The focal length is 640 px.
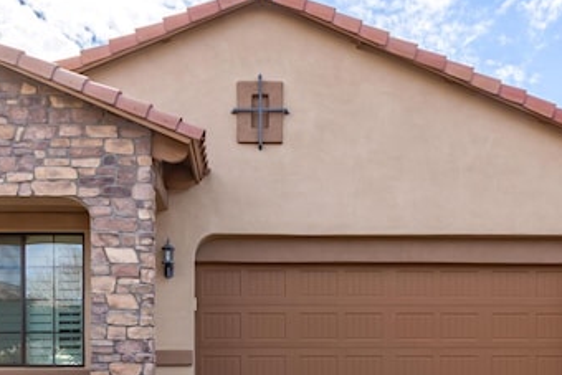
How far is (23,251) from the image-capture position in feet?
29.4

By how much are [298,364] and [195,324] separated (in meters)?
1.52

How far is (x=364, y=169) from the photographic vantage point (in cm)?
899

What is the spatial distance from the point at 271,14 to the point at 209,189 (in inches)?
104

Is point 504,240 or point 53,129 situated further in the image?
point 504,240

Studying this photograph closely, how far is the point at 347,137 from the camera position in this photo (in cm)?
902

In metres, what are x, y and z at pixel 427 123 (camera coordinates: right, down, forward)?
(1.98, -0.87, 9.20)

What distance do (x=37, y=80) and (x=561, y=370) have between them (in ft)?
26.2

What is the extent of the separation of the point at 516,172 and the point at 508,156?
0.83ft

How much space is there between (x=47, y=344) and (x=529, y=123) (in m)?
7.50

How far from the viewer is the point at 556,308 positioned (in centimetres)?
945

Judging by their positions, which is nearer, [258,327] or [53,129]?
[53,129]

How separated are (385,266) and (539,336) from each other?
2366 millimetres

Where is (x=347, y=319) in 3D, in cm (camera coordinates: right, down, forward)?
(92, 185, 899)

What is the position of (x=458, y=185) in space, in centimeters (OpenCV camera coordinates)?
(240, -1, 913)

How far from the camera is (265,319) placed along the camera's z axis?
8.83m

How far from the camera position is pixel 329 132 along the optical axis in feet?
29.5

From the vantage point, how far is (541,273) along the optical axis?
9.47 meters

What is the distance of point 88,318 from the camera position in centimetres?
887

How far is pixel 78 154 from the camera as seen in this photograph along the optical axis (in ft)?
23.4
